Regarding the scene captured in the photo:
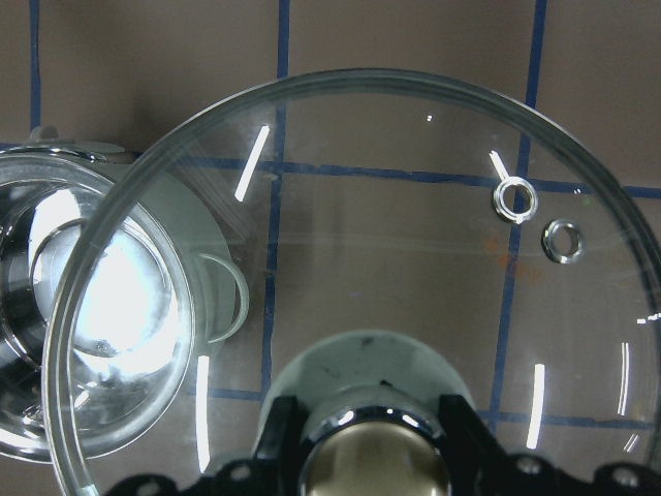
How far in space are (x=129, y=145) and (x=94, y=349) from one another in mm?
201

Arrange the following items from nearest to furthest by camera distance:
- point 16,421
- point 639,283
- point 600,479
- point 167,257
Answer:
point 600,479 < point 639,283 < point 167,257 < point 16,421

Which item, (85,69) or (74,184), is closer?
(74,184)

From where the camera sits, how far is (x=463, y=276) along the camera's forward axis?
47.7 centimetres

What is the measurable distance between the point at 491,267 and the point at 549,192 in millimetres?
88

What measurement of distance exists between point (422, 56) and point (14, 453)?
0.479m

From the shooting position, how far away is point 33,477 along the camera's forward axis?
1.726 ft

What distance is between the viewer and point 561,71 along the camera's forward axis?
44.6 centimetres

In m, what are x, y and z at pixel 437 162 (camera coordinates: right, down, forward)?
(0.100, -0.082, 0.460)

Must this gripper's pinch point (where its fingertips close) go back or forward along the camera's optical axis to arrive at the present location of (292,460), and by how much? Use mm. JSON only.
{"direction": "back", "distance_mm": 29}

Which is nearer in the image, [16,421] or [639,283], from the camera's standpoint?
[639,283]

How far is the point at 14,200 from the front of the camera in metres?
0.409

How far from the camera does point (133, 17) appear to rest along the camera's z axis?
453 millimetres

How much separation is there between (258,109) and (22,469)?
554 mm

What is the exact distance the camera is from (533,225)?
0.463m

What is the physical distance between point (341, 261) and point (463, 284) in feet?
0.405

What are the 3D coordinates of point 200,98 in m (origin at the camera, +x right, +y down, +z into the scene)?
(-0.127, -0.144, 0.462)

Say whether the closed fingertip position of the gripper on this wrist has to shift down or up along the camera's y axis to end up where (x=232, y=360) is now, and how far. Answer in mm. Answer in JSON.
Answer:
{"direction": "down", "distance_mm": 58}

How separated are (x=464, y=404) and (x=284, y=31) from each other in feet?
1.326

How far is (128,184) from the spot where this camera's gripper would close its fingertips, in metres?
0.122

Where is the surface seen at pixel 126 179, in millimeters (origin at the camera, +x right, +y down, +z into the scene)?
(-78, -26, 181)

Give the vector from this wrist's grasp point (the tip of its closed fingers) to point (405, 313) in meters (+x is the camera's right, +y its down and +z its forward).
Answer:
(0.062, 0.008, 0.324)

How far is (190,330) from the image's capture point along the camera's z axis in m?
0.360

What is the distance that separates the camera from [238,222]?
0.454m

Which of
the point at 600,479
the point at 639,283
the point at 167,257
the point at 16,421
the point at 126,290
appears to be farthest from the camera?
the point at 126,290

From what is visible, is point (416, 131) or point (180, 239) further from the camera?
point (416, 131)

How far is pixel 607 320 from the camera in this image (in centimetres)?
45.9
